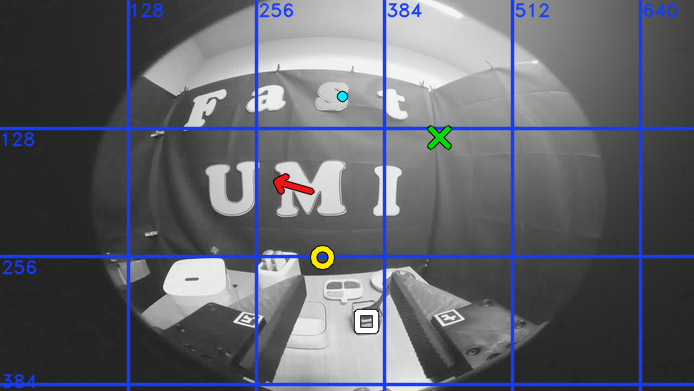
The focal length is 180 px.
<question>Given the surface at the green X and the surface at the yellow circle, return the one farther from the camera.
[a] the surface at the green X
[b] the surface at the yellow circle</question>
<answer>[a]</answer>
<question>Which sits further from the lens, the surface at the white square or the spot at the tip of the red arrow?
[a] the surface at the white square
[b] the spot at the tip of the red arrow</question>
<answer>[b]</answer>
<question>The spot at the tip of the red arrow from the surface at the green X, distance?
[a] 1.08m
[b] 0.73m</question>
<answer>[a]</answer>
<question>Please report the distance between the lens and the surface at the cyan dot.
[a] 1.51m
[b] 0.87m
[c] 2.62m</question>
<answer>[b]</answer>
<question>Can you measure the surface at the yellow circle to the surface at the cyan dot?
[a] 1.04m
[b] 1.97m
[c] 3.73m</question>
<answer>[a]</answer>
